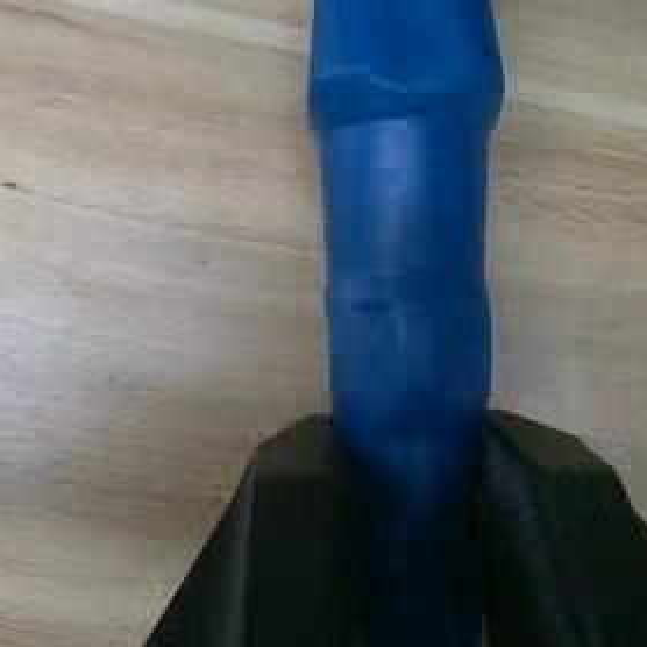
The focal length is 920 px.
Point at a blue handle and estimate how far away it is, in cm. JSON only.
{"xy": [408, 73], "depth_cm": 9.3}
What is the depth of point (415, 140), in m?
0.093
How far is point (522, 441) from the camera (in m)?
0.086
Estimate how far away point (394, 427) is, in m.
0.090
